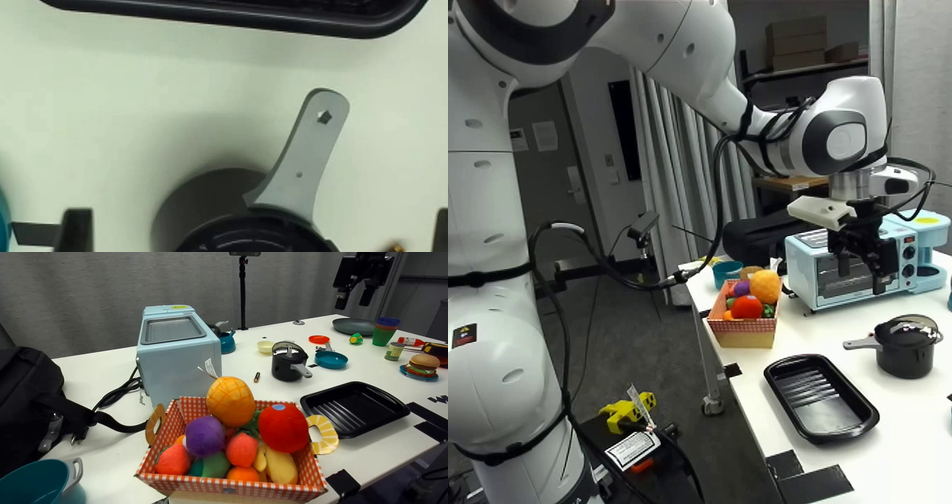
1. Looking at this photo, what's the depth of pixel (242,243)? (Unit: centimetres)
34.9
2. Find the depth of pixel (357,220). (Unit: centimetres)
45.6
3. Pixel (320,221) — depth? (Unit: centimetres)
45.1
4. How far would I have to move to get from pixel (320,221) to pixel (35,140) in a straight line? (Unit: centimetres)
20.5
